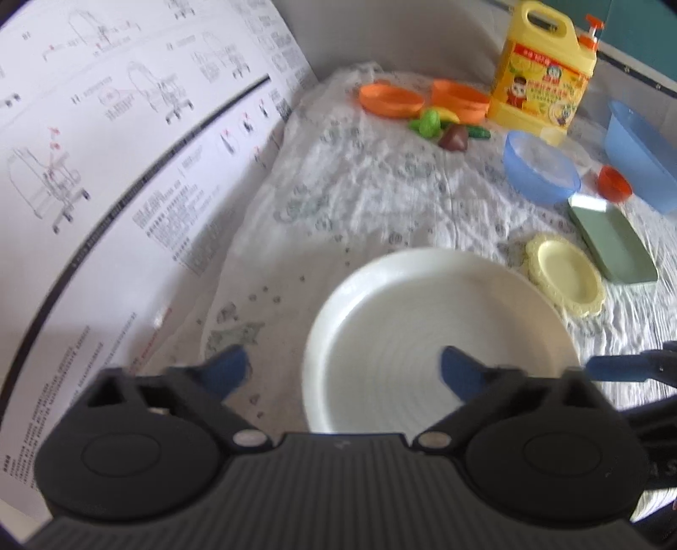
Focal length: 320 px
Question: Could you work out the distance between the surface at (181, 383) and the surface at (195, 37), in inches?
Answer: 15.8

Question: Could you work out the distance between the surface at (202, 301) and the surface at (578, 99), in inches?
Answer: 22.8

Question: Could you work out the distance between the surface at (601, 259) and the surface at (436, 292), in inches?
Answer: 8.2

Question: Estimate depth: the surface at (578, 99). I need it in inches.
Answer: 13.1

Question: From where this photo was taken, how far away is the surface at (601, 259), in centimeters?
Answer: 24.4

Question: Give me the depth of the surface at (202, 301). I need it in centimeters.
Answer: 24.4

